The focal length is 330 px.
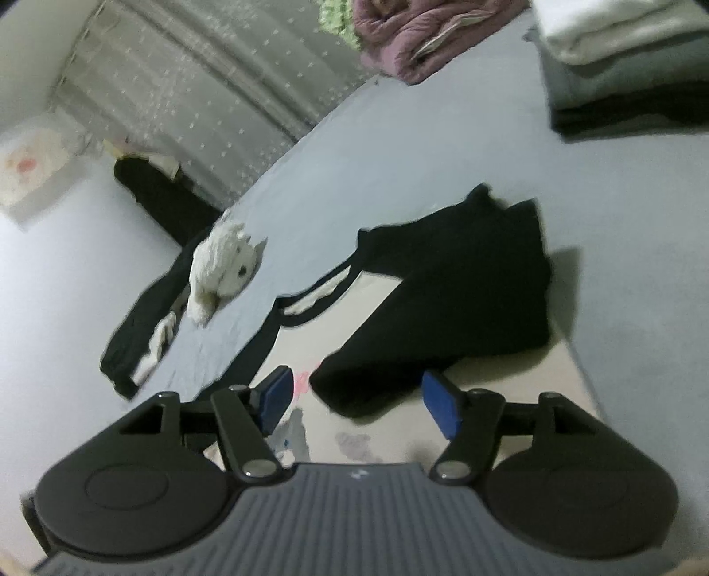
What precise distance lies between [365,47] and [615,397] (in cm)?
93.2

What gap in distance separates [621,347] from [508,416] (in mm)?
81

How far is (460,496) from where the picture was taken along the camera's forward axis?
50 mm

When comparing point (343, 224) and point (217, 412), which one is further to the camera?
point (343, 224)

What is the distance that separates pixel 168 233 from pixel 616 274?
2122 millimetres

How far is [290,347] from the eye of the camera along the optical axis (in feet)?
1.03

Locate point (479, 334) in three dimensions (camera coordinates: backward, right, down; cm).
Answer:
(-15.8, 6.2, 1.8)

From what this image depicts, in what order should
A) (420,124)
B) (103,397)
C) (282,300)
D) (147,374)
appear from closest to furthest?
(282,300), (420,124), (147,374), (103,397)

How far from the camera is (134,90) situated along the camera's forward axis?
1427 mm

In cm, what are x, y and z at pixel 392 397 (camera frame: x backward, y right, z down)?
(-18.3, 2.1, 5.6)

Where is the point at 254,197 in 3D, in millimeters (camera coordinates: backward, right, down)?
(-1153, -373, -371)

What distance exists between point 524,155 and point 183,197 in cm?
199.5

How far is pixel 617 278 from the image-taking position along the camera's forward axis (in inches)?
5.21

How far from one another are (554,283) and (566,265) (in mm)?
13

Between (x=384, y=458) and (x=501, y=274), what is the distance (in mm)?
120

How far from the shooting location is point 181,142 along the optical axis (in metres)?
1.71

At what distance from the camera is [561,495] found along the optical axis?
45mm

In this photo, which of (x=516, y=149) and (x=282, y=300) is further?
(x=282, y=300)

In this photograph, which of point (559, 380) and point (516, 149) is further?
point (516, 149)

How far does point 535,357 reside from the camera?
0.15m

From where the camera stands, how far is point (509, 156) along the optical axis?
25.7 centimetres

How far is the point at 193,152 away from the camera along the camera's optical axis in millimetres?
1773

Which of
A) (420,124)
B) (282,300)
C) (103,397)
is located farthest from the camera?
(103,397)
